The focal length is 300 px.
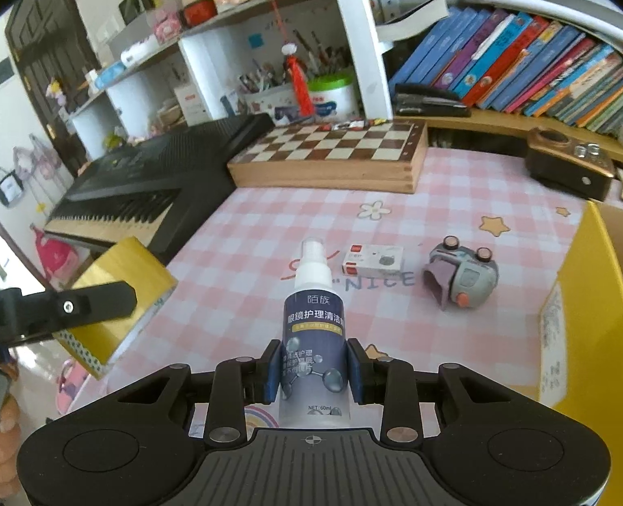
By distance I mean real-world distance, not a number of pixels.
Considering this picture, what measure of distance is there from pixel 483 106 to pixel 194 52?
61.8 centimetres

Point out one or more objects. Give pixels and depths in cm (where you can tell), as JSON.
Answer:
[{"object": "dark brown radio", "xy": [570, 167]}, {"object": "grey toy car", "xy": [462, 278], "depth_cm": 21.0}, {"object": "dark blue spray bottle", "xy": [313, 329], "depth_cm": 11.9}, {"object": "wooden chessboard", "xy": [333, 155], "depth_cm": 38.0}, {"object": "yellow box", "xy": [593, 317]}, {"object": "small white box", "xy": [373, 259], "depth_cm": 27.4}]

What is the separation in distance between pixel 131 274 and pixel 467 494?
0.169 meters

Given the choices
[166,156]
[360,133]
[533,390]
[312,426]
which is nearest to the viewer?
[312,426]

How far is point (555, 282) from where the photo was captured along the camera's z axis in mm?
170

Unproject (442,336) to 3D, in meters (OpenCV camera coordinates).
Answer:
(0.102, 0.064, 0.216)

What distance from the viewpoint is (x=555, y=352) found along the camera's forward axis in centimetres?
14.5

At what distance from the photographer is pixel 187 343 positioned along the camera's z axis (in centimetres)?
27.6

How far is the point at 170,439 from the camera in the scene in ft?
0.158

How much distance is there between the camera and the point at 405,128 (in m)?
0.396

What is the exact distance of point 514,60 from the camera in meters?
0.332

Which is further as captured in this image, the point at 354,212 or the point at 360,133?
the point at 360,133

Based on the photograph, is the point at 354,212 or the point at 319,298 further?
the point at 354,212

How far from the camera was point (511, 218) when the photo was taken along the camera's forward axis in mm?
286

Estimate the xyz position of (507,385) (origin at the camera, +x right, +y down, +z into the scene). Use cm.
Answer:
(14.2, 9.3, 17.0)

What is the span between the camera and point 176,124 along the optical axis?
80.0 centimetres

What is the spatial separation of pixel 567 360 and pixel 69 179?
2.652 meters

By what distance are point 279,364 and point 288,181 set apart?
345 millimetres
